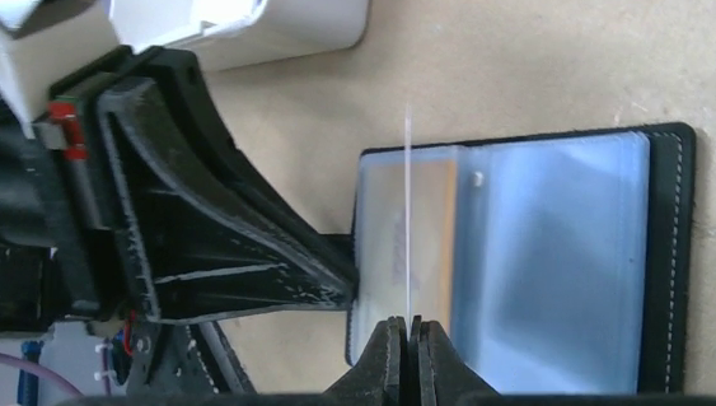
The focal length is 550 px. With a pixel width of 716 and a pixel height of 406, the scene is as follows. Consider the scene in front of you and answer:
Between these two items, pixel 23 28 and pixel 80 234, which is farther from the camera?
pixel 80 234

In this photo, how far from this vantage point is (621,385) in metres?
0.151

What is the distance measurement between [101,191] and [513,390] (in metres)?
0.157

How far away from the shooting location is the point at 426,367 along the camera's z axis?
3.84 inches

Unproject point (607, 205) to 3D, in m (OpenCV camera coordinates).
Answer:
(0.076, 0.001, 0.160)

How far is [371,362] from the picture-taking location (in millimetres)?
101

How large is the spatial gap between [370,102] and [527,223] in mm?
118

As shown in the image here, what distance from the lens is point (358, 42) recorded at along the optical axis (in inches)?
11.35

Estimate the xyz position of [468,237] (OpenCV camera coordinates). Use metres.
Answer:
(0.042, 0.013, 0.204)

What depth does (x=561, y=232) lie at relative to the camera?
0.173m

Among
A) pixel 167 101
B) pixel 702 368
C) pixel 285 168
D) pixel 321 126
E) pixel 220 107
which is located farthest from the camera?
pixel 220 107

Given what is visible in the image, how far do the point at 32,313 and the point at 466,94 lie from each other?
399 mm

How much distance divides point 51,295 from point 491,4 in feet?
1.411

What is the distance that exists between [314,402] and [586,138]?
158mm

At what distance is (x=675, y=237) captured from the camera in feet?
0.474

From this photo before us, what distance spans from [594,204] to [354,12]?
16.2 cm

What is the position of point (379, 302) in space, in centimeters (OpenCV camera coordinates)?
(1.0, 4.2, 23.3)

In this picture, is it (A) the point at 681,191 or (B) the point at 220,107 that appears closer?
(A) the point at 681,191

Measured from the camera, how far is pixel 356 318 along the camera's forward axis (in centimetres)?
24.5

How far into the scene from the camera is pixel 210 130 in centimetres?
22.8

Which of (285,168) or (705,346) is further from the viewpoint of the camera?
(285,168)

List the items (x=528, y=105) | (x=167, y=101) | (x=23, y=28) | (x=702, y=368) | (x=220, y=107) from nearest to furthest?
(x=702, y=368) < (x=23, y=28) < (x=528, y=105) < (x=167, y=101) < (x=220, y=107)

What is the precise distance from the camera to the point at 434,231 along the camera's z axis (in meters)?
0.210
